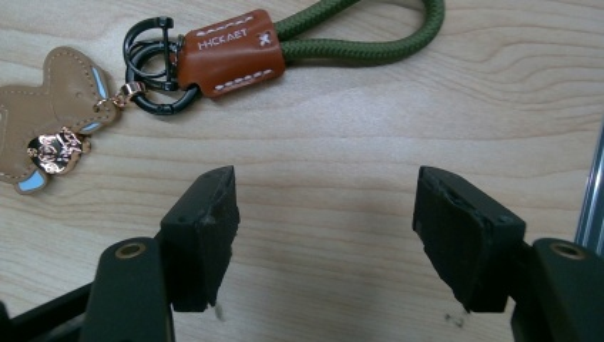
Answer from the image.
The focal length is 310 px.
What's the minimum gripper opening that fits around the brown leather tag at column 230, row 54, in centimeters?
2.4

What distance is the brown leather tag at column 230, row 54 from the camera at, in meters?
0.110

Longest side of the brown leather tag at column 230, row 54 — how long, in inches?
1.5

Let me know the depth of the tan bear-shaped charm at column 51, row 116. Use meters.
0.114

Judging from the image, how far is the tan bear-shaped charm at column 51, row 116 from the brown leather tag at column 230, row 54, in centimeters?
7.1

